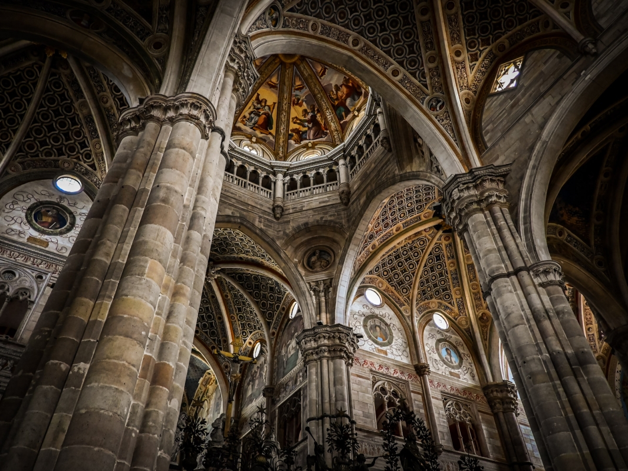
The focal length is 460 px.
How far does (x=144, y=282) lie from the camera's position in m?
4.77

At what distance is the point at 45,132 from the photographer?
12.8 metres

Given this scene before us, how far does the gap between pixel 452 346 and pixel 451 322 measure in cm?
100

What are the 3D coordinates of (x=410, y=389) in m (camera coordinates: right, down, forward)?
(3.22, 5.15, 15.43)

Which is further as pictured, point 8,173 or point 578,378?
point 8,173

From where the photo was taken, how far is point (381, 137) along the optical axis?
14.8m

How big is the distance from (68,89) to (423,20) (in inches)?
382

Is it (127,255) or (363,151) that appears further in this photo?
(363,151)

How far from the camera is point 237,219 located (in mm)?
15641

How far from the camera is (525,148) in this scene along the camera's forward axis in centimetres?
1016

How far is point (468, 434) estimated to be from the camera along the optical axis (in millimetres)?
15182

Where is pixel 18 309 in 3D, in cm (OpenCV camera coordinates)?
(-697, 174, 1062)

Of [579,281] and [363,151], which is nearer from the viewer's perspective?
[579,281]

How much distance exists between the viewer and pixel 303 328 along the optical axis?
15.8 meters

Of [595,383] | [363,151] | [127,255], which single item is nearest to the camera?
[127,255]

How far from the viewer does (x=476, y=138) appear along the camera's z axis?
11.5 m

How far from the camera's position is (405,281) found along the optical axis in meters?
17.8

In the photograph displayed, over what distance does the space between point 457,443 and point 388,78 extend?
11.5 m

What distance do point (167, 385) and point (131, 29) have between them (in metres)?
7.47

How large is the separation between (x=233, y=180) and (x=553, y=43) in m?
10.5

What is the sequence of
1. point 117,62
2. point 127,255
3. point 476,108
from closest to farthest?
point 127,255 < point 117,62 < point 476,108

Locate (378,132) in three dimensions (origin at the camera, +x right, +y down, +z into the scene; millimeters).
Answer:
(2159, -3475, 15556)

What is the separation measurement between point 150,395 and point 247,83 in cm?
647
